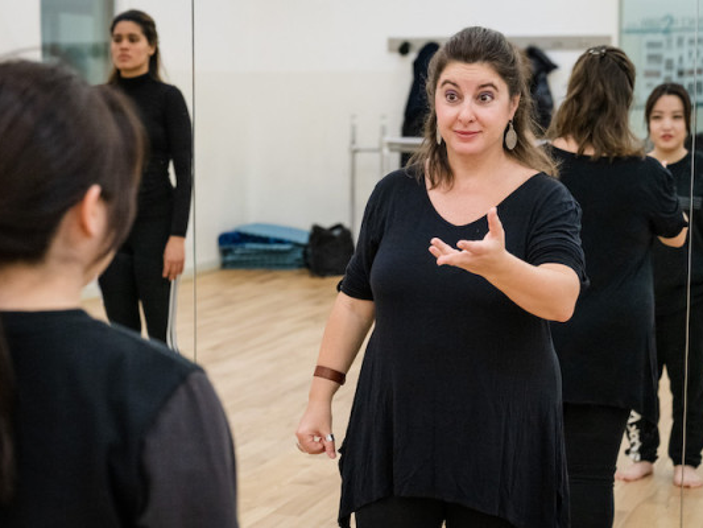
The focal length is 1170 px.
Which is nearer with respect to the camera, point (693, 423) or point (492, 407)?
point (492, 407)

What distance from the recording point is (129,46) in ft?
10.4

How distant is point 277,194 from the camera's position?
321 cm

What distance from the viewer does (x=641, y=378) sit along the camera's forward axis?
2.75 metres

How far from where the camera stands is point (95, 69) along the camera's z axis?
3098mm

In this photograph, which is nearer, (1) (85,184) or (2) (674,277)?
(1) (85,184)

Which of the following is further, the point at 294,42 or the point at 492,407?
the point at 294,42

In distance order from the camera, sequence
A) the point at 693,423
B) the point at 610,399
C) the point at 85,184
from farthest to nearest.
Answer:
the point at 693,423, the point at 610,399, the point at 85,184

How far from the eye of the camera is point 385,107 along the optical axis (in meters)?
2.97

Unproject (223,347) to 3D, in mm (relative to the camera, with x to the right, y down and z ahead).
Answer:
(-378, 248, 3453)

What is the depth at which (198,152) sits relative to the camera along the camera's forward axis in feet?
10.8

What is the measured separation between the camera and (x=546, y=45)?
111 inches

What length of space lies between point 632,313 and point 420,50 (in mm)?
832

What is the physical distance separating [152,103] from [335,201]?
55 centimetres

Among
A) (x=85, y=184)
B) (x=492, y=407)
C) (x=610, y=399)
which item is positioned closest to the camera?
(x=85, y=184)

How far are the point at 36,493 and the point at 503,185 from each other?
1167 mm

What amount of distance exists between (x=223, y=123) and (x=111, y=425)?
2.34 meters

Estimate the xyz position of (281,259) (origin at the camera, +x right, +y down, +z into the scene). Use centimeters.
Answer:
(-19, -1, 320)

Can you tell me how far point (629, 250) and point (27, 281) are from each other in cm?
191

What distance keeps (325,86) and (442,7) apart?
384mm

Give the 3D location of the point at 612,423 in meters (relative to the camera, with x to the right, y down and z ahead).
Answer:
(0.60, 0.37, 2.70)

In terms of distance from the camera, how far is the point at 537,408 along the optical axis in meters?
1.94

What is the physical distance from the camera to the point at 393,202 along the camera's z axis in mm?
2043
